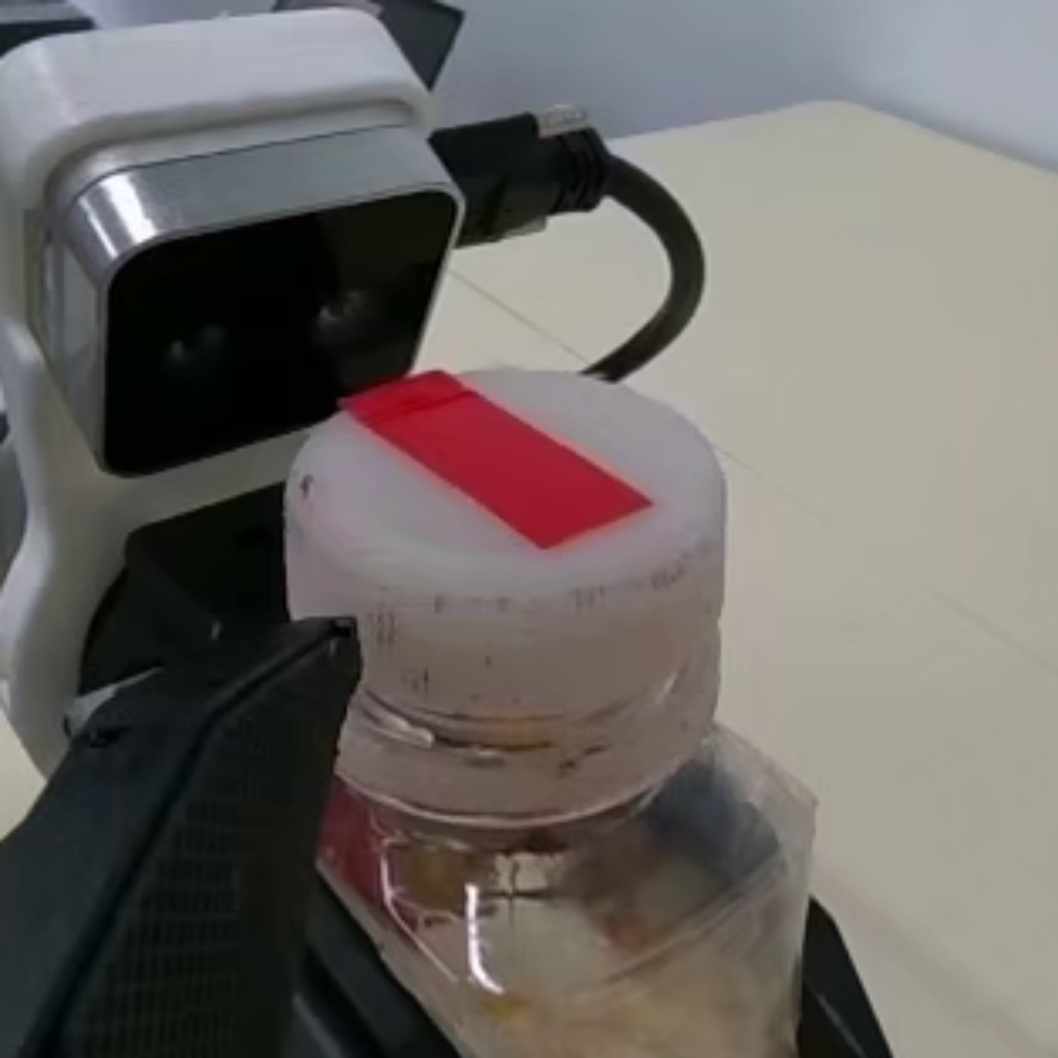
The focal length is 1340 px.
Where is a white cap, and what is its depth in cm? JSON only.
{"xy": [584, 635], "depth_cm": 11.4}
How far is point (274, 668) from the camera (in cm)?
8.7
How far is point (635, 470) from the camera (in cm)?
12.9
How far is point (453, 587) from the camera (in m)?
0.113
